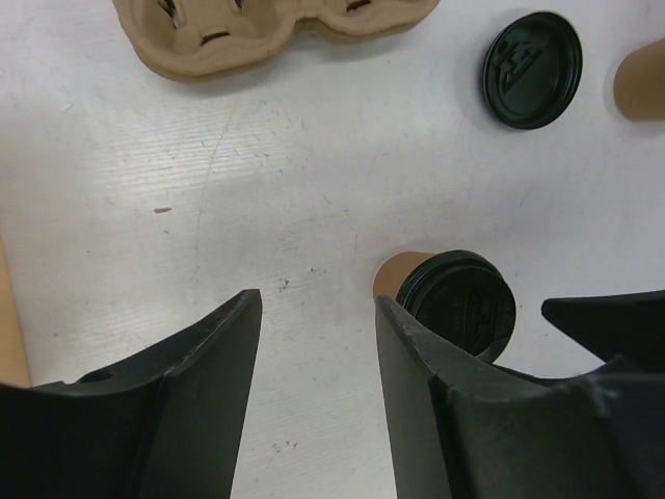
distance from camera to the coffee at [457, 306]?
Depth: 27.9 centimeters.
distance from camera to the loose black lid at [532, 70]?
Depth: 35.2 centimeters.
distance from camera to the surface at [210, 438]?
Depth: 9.5 centimeters.
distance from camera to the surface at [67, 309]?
Depth: 30.4 centimeters.
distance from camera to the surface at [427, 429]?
Depth: 7.2 centimeters.
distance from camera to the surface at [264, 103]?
Depth: 31.5 centimeters.
